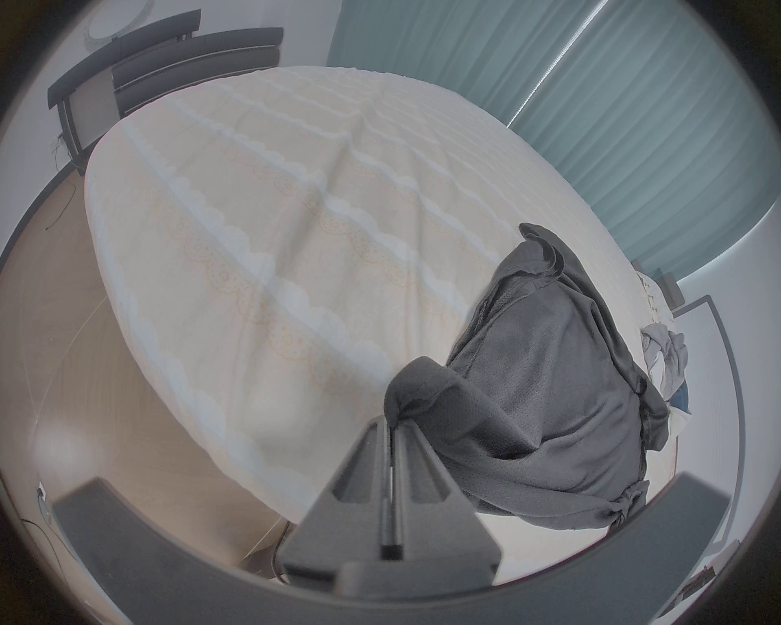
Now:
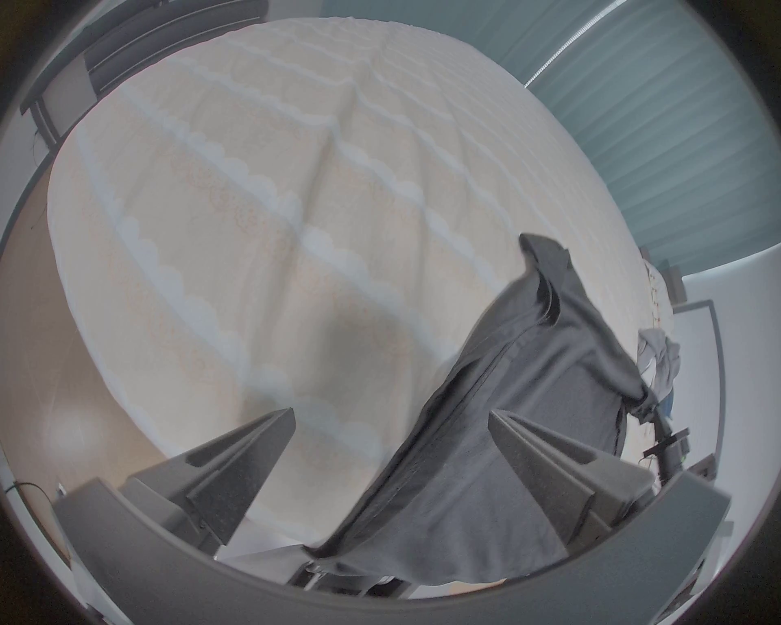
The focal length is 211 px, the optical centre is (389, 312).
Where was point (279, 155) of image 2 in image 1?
[308, 152]
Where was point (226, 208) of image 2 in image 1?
[267, 177]
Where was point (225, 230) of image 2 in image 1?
[266, 189]
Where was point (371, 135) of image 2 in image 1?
[376, 147]
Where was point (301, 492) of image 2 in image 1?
[299, 422]
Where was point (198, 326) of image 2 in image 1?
[231, 247]
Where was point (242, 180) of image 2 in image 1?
[280, 163]
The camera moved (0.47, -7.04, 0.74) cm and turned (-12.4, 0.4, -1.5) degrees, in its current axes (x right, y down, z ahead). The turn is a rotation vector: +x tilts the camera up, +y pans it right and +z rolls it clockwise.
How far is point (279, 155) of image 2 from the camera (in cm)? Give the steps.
Match in image 1: (308, 152)
Lens distortion: too large to triangulate
Depth ≈ 11.2 cm
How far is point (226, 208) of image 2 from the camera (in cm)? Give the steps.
Match in image 1: (267, 177)
Lens distortion: too large to triangulate
Depth ≈ 9.7 cm
